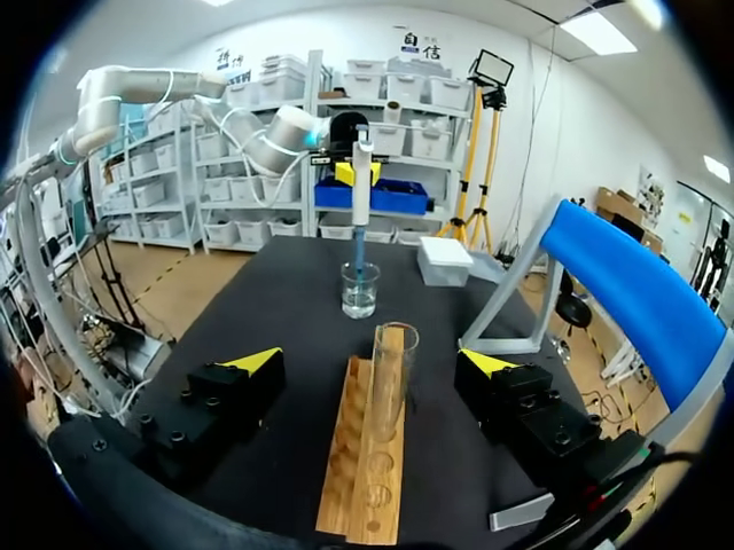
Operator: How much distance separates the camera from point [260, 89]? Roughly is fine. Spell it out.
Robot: one hundred thirty-seven centimetres
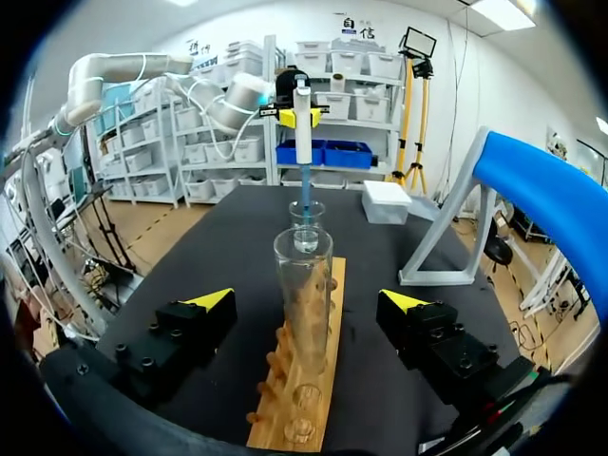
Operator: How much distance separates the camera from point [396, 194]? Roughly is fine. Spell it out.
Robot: forty-seven centimetres
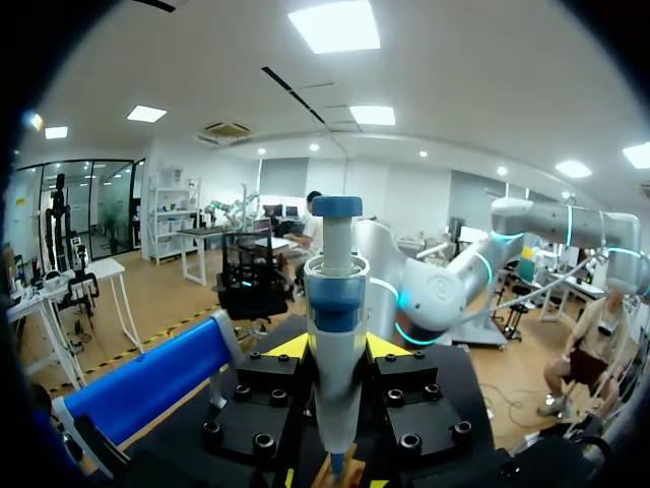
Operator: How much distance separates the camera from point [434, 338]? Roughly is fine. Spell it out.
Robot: thirty centimetres
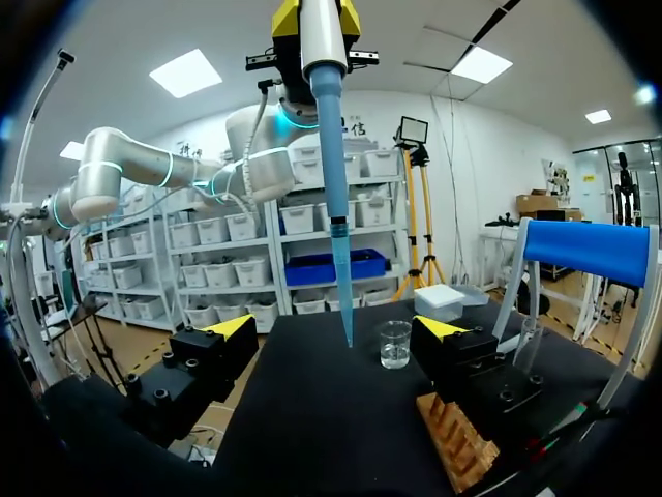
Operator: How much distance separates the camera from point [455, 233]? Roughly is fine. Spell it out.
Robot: two hundred forty centimetres
